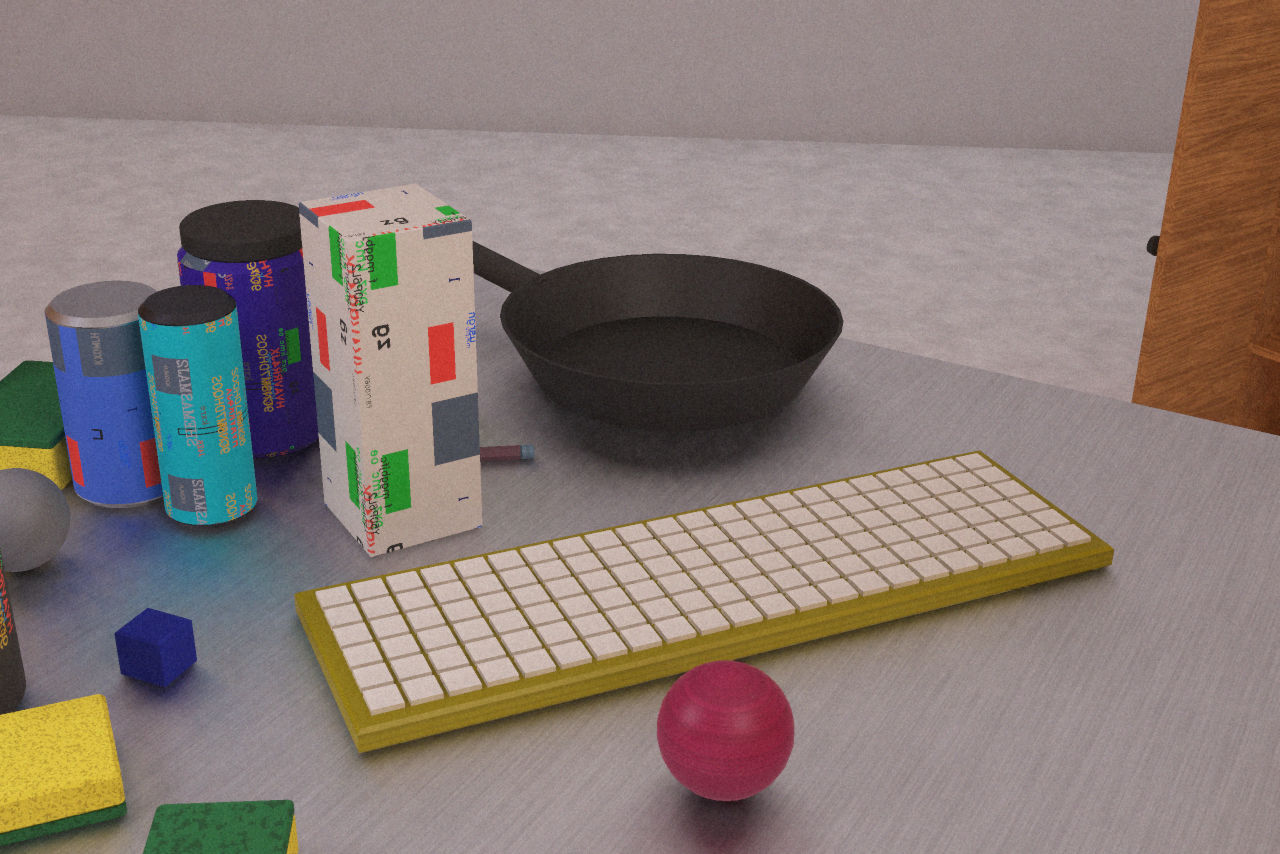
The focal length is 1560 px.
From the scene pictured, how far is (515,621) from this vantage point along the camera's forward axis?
0.80 meters

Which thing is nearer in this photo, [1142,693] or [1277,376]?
[1142,693]

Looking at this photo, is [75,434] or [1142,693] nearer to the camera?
[1142,693]

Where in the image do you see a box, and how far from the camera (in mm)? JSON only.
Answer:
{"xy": [394, 364], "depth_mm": 841}

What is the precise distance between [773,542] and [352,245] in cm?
28.1

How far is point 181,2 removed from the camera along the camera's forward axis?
3857 mm

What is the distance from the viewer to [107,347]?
0.88 metres

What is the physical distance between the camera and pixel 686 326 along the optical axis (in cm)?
118.0

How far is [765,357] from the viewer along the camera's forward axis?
113.1 centimetres

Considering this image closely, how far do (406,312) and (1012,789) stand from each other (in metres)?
0.39

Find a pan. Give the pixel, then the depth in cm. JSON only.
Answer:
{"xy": [665, 336], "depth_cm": 116.3}

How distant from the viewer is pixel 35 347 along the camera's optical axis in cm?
270.2

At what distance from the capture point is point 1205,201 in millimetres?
2057

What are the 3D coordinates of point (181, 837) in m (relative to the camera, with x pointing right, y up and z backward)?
(-0.186, -0.167, -0.634)

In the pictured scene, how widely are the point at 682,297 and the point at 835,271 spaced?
193.5cm

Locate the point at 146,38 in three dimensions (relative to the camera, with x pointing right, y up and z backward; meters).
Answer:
(-1.232, 0.970, -3.903)

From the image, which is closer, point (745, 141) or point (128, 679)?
point (128, 679)

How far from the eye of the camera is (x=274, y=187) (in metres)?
3.52

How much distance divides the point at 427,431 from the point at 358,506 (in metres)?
0.06
